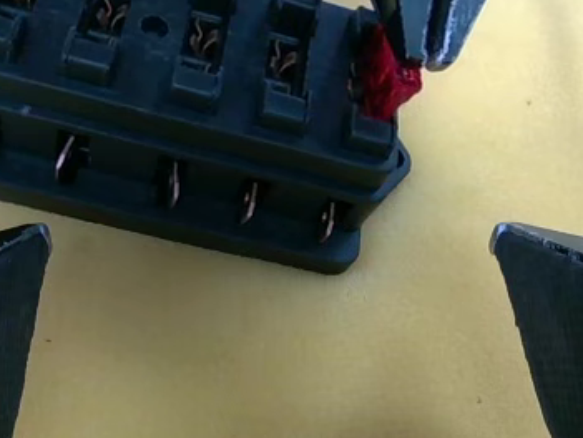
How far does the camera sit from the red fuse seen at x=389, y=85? Roughly 11.3 centimetres
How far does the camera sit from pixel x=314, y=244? Roughly 12.2 centimetres
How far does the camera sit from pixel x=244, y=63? Roughly 11.5 centimetres
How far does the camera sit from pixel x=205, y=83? Roughly 10.7 centimetres
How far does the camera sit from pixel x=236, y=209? Roughly 12.0 centimetres
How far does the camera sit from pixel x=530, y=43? Roughly 17.0 centimetres
